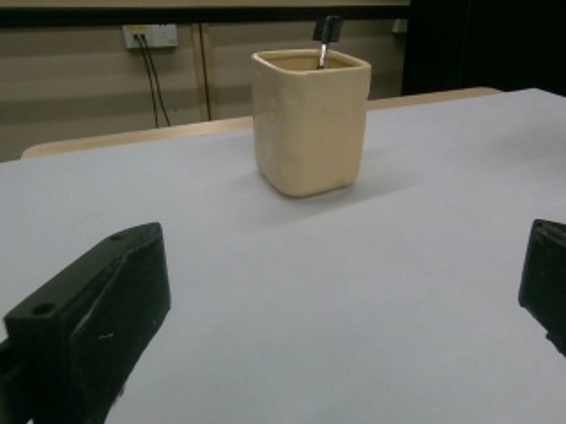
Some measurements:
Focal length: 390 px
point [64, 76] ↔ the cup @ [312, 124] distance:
127 cm
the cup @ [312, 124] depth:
30 cm
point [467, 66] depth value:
142 cm
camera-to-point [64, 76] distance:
128 cm
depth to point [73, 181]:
37 cm
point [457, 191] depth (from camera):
35 cm
